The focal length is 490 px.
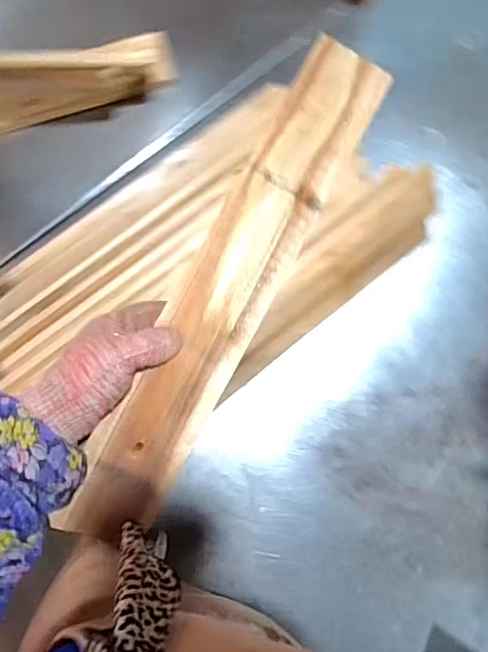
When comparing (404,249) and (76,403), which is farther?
(404,249)

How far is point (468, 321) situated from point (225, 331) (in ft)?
1.118

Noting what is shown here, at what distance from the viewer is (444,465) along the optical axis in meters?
0.587

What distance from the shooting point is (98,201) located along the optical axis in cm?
60.9

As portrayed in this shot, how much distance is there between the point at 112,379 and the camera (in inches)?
14.72

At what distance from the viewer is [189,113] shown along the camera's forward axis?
0.660 metres

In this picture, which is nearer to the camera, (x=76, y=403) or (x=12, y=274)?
(x=76, y=403)

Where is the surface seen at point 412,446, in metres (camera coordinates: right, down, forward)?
(0.195, 0.139, 0.591)

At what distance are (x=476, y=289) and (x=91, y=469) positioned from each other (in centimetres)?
49.0

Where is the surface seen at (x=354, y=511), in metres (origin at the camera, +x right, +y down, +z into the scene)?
(0.125, 0.210, 0.579)

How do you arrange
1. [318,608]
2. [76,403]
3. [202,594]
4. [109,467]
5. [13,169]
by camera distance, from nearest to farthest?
[76,403] → [109,467] → [202,594] → [318,608] → [13,169]

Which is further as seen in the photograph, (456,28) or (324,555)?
(456,28)

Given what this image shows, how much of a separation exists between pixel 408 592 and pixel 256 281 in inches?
15.50

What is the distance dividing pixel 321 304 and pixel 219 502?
256mm

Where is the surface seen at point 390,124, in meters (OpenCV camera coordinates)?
(0.205, -0.282, 0.688)

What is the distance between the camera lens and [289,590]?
0.567 m

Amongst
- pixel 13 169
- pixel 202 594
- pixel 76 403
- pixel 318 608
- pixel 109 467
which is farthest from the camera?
pixel 13 169

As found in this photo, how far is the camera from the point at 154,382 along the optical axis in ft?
1.351

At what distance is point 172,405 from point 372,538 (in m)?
0.311

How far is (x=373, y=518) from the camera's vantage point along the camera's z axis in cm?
57.7

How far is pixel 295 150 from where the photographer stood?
440mm

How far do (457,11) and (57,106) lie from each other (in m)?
0.557

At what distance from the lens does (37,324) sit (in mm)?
529
